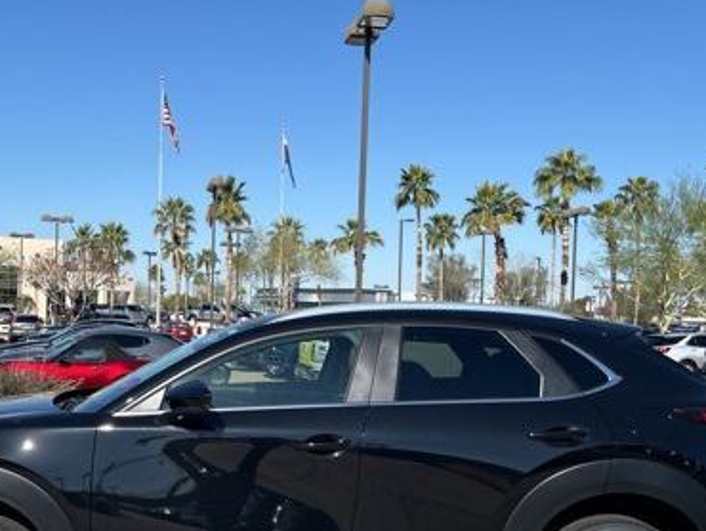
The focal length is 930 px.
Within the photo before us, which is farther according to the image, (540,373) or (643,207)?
(643,207)

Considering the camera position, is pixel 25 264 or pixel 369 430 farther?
pixel 25 264

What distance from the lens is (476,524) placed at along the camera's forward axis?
398 centimetres

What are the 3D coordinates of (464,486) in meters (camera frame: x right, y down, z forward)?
(0.48, 0.95, 3.98)

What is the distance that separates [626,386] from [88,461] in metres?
2.42

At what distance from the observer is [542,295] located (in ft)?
231

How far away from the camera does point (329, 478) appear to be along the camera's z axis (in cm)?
392

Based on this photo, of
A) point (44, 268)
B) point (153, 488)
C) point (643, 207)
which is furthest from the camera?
point (44, 268)

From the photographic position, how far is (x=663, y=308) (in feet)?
163

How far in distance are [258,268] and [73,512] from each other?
55723 millimetres

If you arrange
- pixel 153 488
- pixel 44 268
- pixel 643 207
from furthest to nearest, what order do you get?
1. pixel 44 268
2. pixel 643 207
3. pixel 153 488

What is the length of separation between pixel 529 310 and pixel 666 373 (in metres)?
0.77

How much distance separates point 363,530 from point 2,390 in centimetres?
879

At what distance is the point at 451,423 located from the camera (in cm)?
405

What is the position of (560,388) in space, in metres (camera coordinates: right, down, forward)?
(0.93, 0.56, 4.23)

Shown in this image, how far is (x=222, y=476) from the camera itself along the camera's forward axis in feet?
12.7

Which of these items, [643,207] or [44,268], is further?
[44,268]

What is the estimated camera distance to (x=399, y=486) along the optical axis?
3.95m

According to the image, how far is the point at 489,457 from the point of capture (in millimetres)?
4004

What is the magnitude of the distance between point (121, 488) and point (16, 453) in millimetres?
476

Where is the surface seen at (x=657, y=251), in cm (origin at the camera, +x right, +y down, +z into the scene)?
(1518, -65, 4758)

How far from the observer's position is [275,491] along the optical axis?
3892mm

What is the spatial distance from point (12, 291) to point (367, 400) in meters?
78.3
